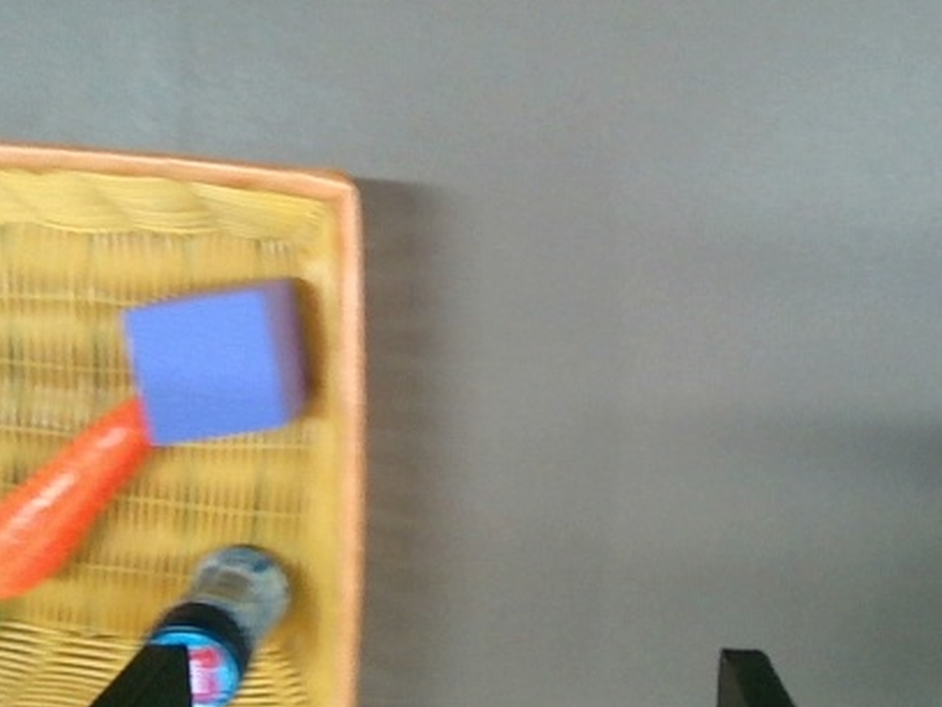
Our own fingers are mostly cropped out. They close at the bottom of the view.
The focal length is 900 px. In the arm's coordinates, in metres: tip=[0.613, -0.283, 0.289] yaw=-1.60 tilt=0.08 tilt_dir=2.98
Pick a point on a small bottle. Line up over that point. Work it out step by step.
Small bottle: pixel (229, 618)
Where the gripper would land: (496, 392)
Error right in the picture ~ -0.119 m
Error up in the picture ~ -0.084 m
Picture right, in the arm's axes = (cos(yaw), sin(yaw)) = (cos(-1.60), sin(-1.60)) = (-0.029, -1.000)
Picture up, in the arm's axes = (-sin(yaw), cos(yaw)) = (1.000, -0.029)
Move = error right * picture right + error up * picture up = -0.119 * (-0.029, -1.000) + (-0.084) * (1.000, -0.029) = (-0.081, 0.121) m
Target = tip + move = (0.613, -0.283) + (-0.081, 0.121) = (0.532, -0.162) m
Length of the move = sqrt((-0.081)**2 + 0.121**2) = 0.146 m
Lined up already (within 0.02 m)? 0.146 >= 0.02, so no
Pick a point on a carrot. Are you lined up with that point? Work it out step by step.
Carrot: pixel (54, 504)
Where the gripper would land: (496, 392)
Error right in the picture ~ -0.210 m
Error up in the picture ~ -0.042 m
Picture right, in the arm's axes = (cos(yaw), sin(yaw)) = (cos(-1.60), sin(-1.60)) = (-0.029, -1.000)
Picture up, in the arm's axes = (-sin(yaw), cos(yaw)) = (1.000, -0.029)
Move = error right * picture right + error up * picture up = -0.210 * (-0.029, -1.000) + (-0.042) * (1.000, -0.029) = (-0.036, 0.211) m
Target = tip + move = (0.613, -0.283) + (-0.036, 0.211) = (0.577, -0.072) m
Length of the move = sqrt((-0.036)**2 + 0.211**2) = 0.214 m
Lined up (within 0.02 m)? 0.214 >= 0.02, so no
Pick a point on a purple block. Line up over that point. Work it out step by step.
Purple block: pixel (215, 361)
Where the gripper would land: (496, 392)
Error right in the picture ~ -0.117 m
Error up in the picture ~ 0.030 m
Picture right, in the arm's axes = (cos(yaw), sin(yaw)) = (cos(-1.60), sin(-1.60)) = (-0.029, -1.000)
Picture up, in the arm's axes = (-sin(yaw), cos(yaw)) = (1.000, -0.029)
Move = error right * picture right + error up * picture up = -0.117 * (-0.029, -1.000) + 0.030 * (1.000, -0.029) = (0.033, 0.116) m
Target = tip + move = (0.613, -0.283) + (0.033, 0.116) = (0.646, -0.167) m
Length of the move = sqrt(0.033**2 + 0.116**2) = 0.121 m
Lined up already (within 0.02 m)? 0.121 >= 0.02, so no
